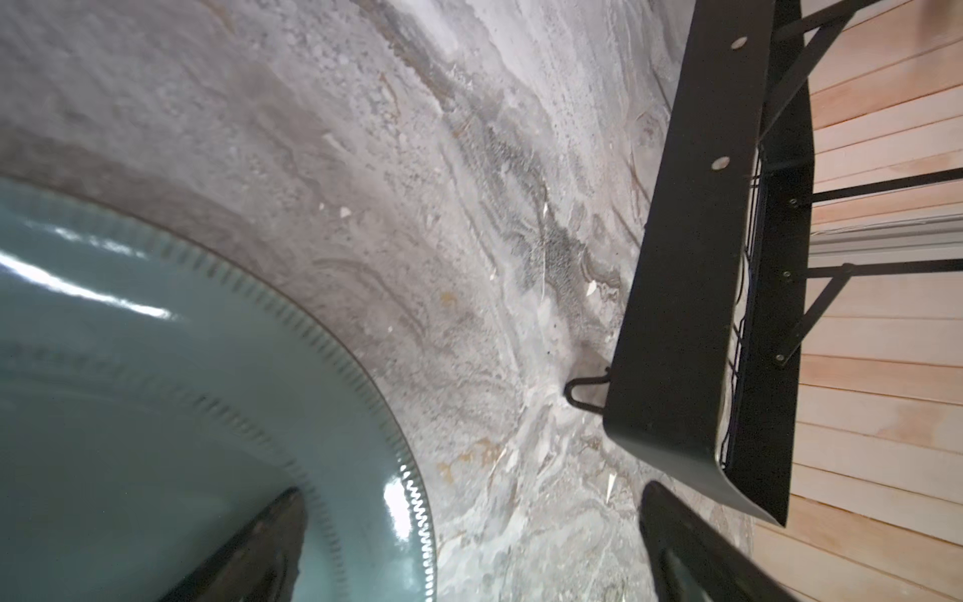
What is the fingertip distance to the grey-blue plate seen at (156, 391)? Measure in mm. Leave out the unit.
84
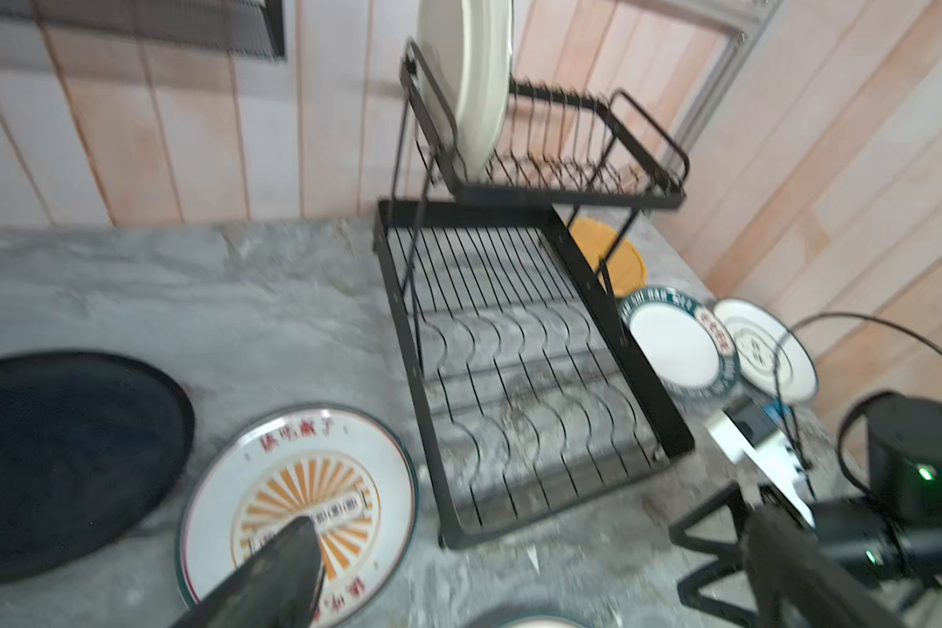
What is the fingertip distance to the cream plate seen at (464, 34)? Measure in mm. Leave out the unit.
304
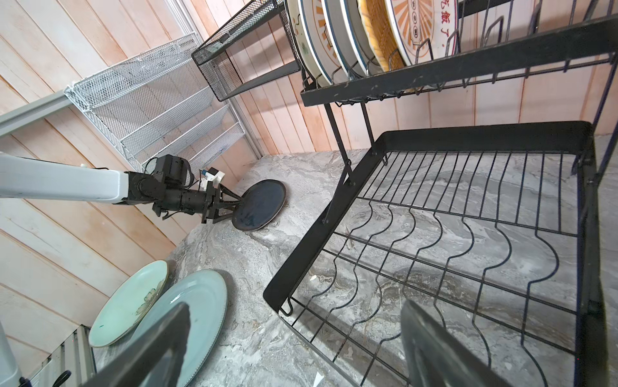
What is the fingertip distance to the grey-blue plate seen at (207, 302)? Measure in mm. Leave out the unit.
411
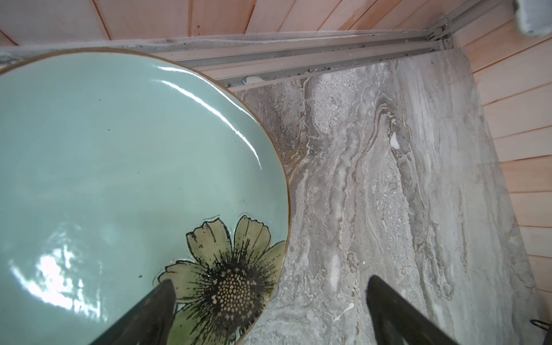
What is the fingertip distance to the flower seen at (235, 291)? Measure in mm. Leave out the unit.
63
